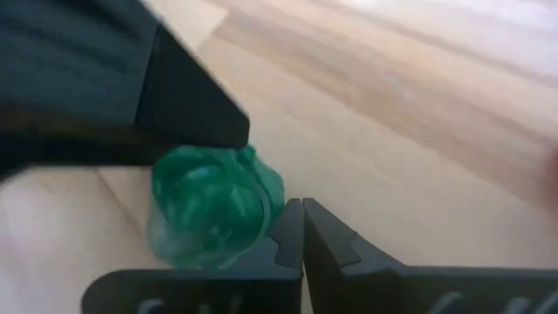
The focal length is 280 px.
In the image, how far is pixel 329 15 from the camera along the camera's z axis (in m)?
0.169

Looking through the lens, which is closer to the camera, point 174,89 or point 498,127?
point 174,89

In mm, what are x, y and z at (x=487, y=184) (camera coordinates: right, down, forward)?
(82, 10, 109)

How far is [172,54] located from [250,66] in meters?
0.104

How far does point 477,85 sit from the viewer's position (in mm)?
125

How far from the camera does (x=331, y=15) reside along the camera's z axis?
0.168 meters

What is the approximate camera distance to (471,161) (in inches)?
4.49

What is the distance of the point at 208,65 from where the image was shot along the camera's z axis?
186 mm

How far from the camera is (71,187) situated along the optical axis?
0.184 meters

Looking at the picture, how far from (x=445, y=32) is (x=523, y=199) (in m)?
0.086

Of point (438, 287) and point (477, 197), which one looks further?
point (477, 197)

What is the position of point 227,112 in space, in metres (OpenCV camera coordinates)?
(-0.015, -0.014, 0.089)

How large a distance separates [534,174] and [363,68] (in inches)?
3.35

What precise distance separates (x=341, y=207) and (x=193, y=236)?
0.062m

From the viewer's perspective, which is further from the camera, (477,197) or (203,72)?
(477,197)

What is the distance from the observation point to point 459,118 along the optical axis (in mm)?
122

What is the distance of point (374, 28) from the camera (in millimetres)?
155

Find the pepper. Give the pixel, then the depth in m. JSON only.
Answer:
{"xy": [214, 205], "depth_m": 0.098}
